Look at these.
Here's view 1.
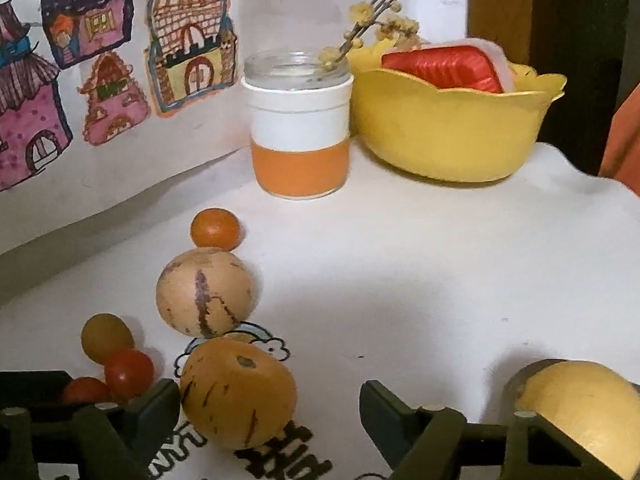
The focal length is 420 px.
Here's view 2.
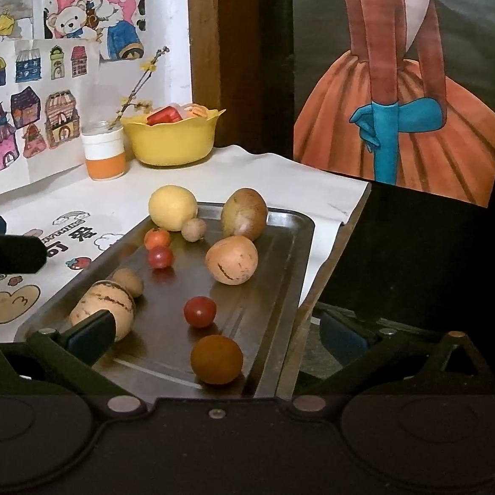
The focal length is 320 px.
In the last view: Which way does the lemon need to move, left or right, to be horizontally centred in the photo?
right
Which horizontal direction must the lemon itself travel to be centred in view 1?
left
